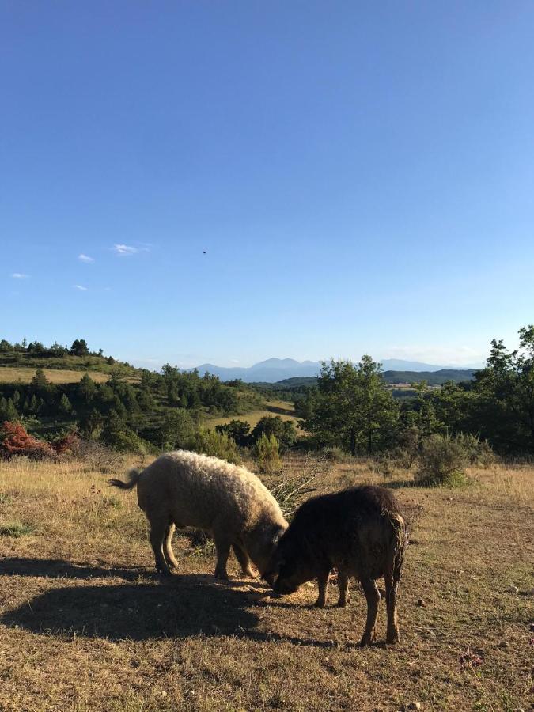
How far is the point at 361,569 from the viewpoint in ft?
16.7

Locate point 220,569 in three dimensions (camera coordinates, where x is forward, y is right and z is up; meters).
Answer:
(6.64, -0.72, -3.28)

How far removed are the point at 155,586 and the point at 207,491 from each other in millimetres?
1461

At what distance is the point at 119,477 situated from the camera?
1476 cm

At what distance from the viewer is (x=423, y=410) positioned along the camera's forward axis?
113 ft

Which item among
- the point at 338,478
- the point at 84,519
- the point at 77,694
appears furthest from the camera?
the point at 338,478

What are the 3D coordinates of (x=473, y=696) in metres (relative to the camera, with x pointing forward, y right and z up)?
(4.01, 1.91, -3.16)

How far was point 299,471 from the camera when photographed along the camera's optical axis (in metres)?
16.7

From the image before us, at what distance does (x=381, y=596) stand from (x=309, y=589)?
1094 millimetres

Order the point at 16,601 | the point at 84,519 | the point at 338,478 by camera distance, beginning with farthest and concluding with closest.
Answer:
the point at 338,478 → the point at 84,519 → the point at 16,601

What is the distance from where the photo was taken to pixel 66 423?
171ft

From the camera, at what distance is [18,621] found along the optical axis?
490cm

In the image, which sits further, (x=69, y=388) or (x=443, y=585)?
(x=69, y=388)

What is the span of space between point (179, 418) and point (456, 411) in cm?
2673

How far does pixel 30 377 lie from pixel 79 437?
5508 centimetres

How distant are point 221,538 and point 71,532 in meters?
3.65

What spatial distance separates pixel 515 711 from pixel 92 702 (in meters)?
3.60

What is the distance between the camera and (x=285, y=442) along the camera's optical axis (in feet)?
131

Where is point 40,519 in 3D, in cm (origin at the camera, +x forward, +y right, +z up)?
(895, -469, -338)

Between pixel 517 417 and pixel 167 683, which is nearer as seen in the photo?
pixel 167 683

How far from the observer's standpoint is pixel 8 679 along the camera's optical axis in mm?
3834

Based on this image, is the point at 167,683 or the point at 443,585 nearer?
the point at 167,683

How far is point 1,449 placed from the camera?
21.8 meters
